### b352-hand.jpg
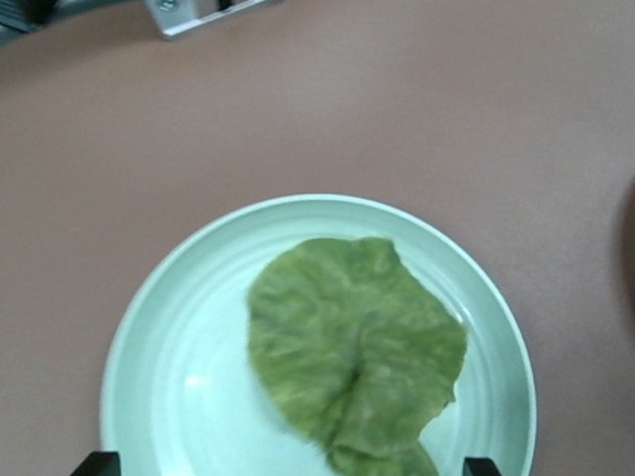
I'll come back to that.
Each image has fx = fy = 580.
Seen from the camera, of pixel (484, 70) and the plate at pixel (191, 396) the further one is pixel (484, 70).
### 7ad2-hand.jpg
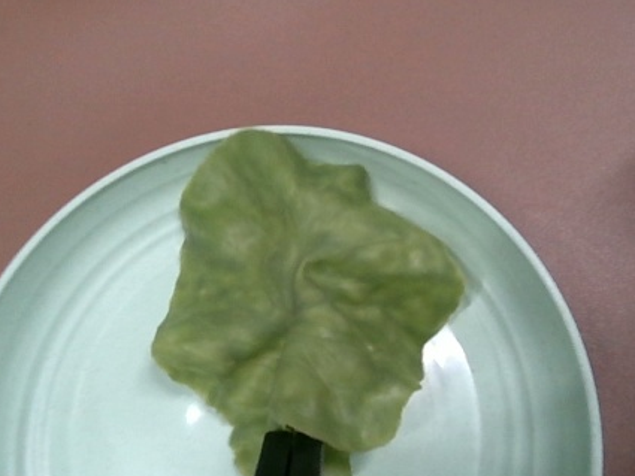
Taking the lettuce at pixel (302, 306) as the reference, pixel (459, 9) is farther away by 87 millimeters.
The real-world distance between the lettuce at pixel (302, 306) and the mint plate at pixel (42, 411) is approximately 94 millimeters.
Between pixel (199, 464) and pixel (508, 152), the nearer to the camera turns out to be pixel (199, 464).
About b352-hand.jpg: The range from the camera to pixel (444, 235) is 294 millimeters.
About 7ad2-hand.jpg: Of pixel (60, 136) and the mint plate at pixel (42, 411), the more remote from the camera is pixel (60, 136).
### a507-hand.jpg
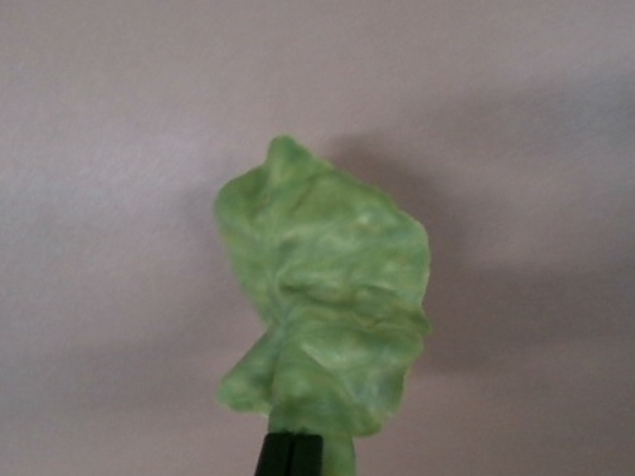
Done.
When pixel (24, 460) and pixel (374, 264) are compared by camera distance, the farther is pixel (24, 460).
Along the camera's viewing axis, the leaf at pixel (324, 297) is 177 millimeters out.
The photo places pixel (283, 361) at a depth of 165 millimeters.
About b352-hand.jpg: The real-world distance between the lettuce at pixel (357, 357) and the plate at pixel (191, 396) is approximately 83 millimeters.
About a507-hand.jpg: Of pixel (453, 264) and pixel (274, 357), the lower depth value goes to pixel (274, 357).
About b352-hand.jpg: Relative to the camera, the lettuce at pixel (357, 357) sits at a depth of 281 millimeters.
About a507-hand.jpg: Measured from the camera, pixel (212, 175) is 286 millimeters away.
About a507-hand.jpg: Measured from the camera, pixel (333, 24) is 273 millimeters away.
